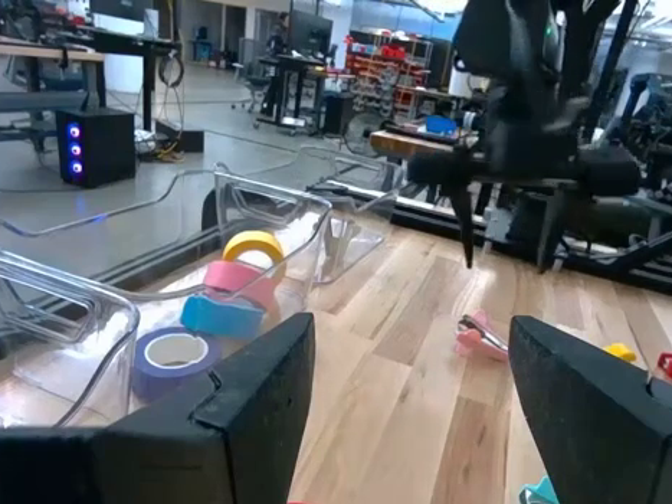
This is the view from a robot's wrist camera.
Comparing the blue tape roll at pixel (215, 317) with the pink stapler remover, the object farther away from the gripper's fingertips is the pink stapler remover.
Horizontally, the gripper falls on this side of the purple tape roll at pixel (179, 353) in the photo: right
